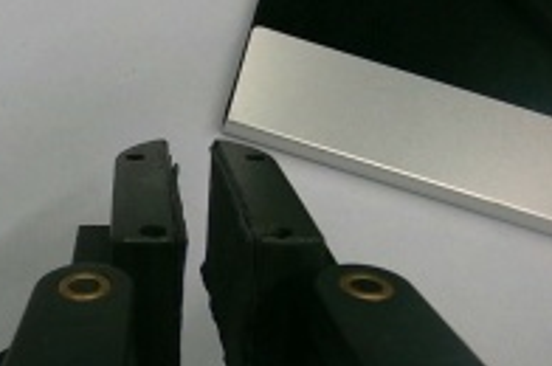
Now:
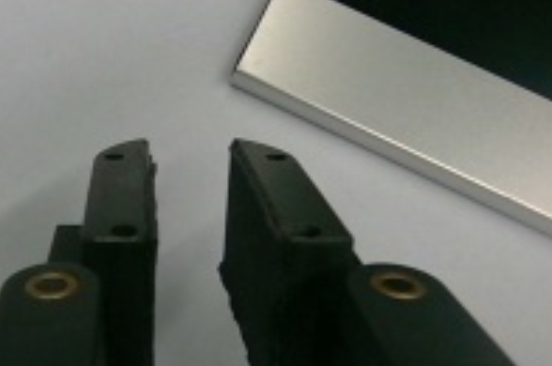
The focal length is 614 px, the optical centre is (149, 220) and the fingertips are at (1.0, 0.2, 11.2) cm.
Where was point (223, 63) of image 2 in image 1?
[209, 109]
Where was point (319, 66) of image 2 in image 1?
[302, 104]
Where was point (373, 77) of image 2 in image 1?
[352, 108]
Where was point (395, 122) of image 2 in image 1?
[379, 147]
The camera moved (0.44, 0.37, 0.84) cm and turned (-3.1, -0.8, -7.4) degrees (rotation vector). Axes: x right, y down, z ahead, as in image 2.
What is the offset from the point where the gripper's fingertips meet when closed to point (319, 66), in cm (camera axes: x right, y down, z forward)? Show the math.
In image 1: (302, 104)
Lens distortion: small
Without the rotation = (302, 104) rotated by (3.1, 0.8, 7.4) degrees = (329, 90)
Disparity in y = 90 - 66 = 24 px
Pixels from centre = 90 - 220 = -130 px
Depth = (focal length * move down - pixels from centre * move ahead) / disparity = (614 * 0.37 - (-130) * 0.84) / 24 = (227.18 - (-109.2)) / 24 = 336.38 / 24 = 14.0 cm
Right of the camera = (x - centre x) * depth / focal length = (319 - 149) * 14.0 / 614 = 3.9 cm
Down from the camera = (y - centre y) * depth / focal length = (66 - 220) * 14.0 / 614 = -3.5 cm
Offset = (right, down, depth) - fingertips = (3.9, -3.5, 14.0) - (1.0, 0.2, 11.2) = (2.9, -3.7, 2.8) cm
Would the fingertips close on that exact spot? no
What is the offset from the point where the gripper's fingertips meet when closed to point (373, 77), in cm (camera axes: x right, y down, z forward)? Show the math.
In image 1: (352, 108)
Lens distortion: small
Without the rotation = (352, 108) rotated by (3.1, 0.8, 7.4) degrees = (379, 101)
Disparity in y = 101 - 77 = 24 px
Pixels from centre = 101 - 220 = -119 px
Depth = (focal length * move down - pixels from centre * move ahead) / disparity = (614 * 0.37 - (-119) * 0.84) / 24 = (227.18 - (-99.96)) / 24 = 327.14 / 24 = 13.6 cm
Right of the camera = (x - centre x) * depth / focal length = (373 - 149) * 13.6 / 614 = 5.0 cm
Down from the camera = (y - centre y) * depth / focal length = (77 - 220) * 13.6 / 614 = -3.2 cm
Offset = (right, down, depth) - fingertips = (5.0, -3.2, 13.6) - (1.0, 0.2, 11.2) = (4.0, -3.4, 2.4) cm
Would the fingertips close on that exact spot? no
